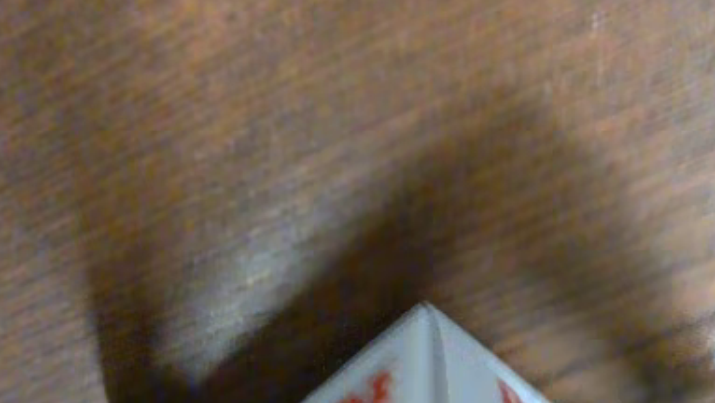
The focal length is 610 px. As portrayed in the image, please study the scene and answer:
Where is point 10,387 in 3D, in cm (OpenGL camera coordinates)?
(-5.5, -3.0, -10.2)

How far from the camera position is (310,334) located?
0.090 meters

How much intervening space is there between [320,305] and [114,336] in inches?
1.26

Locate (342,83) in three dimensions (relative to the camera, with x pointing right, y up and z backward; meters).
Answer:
(-0.002, 0.014, -0.074)

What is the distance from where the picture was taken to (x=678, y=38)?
6.6cm

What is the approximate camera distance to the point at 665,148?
71 mm

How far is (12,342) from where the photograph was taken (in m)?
0.098

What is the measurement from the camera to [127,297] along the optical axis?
0.299 ft

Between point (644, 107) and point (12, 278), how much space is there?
9.0 centimetres

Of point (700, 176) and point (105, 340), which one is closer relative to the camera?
point (700, 176)

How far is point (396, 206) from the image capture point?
0.261 ft

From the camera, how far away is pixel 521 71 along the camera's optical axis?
7.0 centimetres

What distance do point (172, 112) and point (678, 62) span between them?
0.061 meters

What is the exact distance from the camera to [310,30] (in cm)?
7.2

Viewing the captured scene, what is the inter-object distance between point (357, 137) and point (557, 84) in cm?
2.5

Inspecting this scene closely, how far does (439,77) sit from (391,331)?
1.44 inches

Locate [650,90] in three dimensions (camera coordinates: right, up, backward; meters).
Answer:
(0.035, 0.013, -0.069)

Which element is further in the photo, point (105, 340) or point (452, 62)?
point (105, 340)

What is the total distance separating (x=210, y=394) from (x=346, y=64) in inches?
2.24

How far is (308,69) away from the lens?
2.92 inches

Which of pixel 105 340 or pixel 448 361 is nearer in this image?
pixel 448 361
